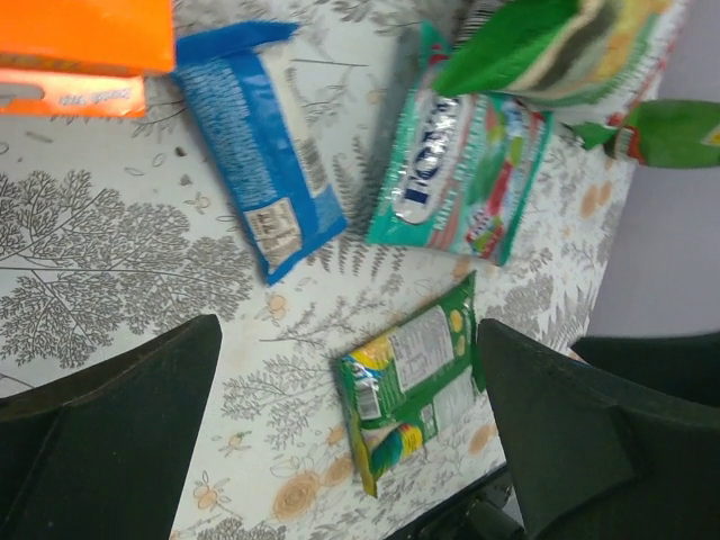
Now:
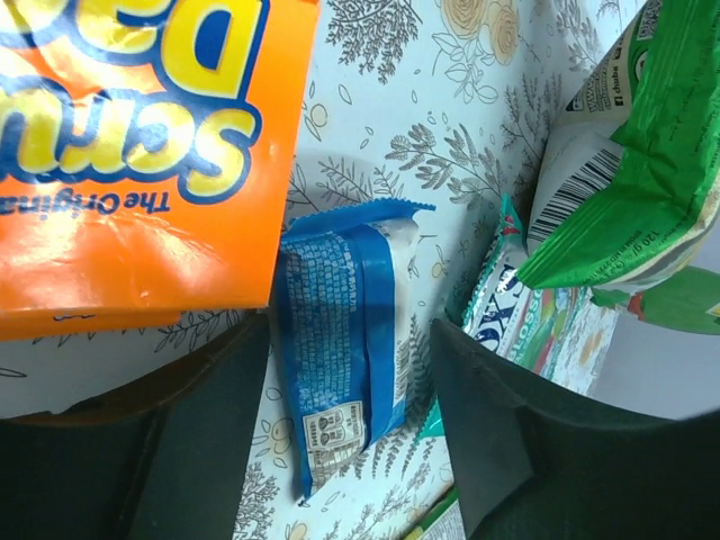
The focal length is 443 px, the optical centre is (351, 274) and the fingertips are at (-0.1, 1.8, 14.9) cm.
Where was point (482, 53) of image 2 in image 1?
out of view
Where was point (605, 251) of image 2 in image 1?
[502, 52]
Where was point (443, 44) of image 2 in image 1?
out of view
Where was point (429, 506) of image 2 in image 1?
[408, 315]
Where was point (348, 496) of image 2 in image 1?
[319, 284]
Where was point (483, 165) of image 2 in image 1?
[409, 0]
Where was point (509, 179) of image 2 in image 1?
[445, 14]
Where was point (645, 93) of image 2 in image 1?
out of view
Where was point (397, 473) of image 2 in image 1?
[367, 275]
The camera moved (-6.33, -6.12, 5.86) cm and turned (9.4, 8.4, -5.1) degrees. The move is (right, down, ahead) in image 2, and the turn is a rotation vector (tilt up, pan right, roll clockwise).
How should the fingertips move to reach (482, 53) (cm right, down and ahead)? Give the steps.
Same point in image 1: out of view, so can't triangulate
Depth by eye: about 20.9 cm
Right of the camera = (x - centre x) * depth / focal length = (482 - 351) * 20.9 / 443 = 6.2 cm
Down from the camera = (y - centre y) * depth / focal length = (53 - 274) * 20.9 / 443 = -10.4 cm
From the fingertips = (right, down, depth) - fingertips = (6.2, -10.4, 20.9) - (-0.1, 1.8, 14.9) = (6.3, -12.2, 6.0) cm
Is that point where the fingertips would close? no
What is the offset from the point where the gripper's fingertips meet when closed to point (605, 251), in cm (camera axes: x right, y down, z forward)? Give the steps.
Same point in image 1: (502, 52)
Lens distortion: small
Without the rotation = (502, 52) rotated by (-9.4, -8.4, 5.1) degrees = (440, 153)
Disparity in x = 440 - 605 = -165 px
Pixels from centre = 440 - 351 = 89 px
Depth = (focal length * move right - pixels from centre * move ahead) / disparity = (443 * (-6.33) - 89 * 5.86) / (-165) = (-2804.19 - 521.54) / (-165) = -3325.73 / (-165) = 20.2 cm
Right of the camera: about 11.8 cm
Down from the camera: about -1.0 cm
From the fingertips = (right, down, depth) - fingertips = (11.8, -1.0, 20.2) - (-0.1, 1.8, 14.9) = (11.9, -2.8, 5.3) cm
Is that point where the fingertips would close? no
